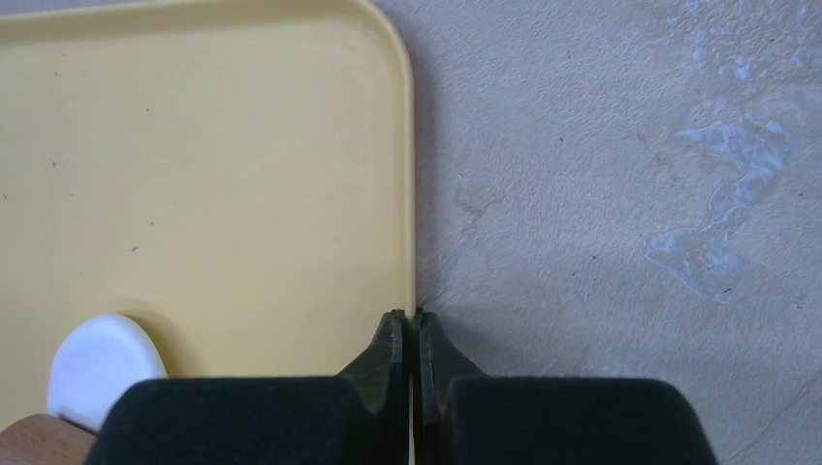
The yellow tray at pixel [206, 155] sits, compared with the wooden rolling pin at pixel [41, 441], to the right in the photo.
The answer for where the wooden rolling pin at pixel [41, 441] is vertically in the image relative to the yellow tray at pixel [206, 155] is down.
